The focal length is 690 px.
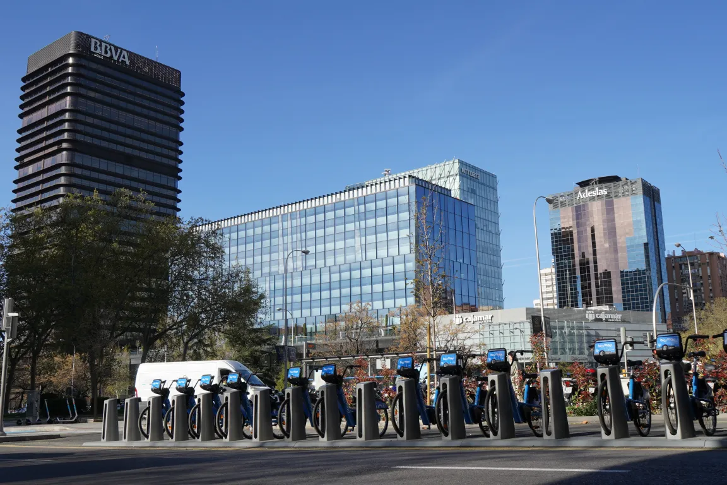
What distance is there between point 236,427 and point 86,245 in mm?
30669

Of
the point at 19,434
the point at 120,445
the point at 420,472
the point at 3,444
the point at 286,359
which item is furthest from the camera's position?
the point at 286,359

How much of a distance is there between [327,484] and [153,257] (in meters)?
37.8

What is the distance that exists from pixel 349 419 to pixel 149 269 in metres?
31.1

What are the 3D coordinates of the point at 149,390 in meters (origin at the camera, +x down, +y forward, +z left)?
(6.48, 30.16, 9.38)

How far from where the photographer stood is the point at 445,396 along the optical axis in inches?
444

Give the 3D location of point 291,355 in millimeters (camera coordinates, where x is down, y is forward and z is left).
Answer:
(5267, 32219, 3349)

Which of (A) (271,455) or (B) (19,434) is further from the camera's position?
(B) (19,434)

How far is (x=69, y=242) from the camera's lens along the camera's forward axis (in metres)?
40.6

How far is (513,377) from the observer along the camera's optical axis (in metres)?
20.8

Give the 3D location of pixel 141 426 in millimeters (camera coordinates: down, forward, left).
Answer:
(4560, 17078, 5514)

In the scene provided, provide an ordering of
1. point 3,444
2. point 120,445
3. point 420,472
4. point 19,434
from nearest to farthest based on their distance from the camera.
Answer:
1. point 420,472
2. point 120,445
3. point 3,444
4. point 19,434

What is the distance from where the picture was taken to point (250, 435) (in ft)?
52.6

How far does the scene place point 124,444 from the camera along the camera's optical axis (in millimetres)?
15977

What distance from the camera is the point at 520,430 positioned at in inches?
523

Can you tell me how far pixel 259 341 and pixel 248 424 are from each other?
1461 inches

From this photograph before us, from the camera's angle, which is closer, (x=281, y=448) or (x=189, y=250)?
(x=281, y=448)

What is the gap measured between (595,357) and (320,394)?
16.9 feet

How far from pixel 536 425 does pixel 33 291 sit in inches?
1400

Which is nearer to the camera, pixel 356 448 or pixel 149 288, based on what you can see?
pixel 356 448

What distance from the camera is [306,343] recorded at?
1558 inches

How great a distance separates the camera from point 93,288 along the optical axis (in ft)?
130

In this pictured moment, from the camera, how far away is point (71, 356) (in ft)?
207
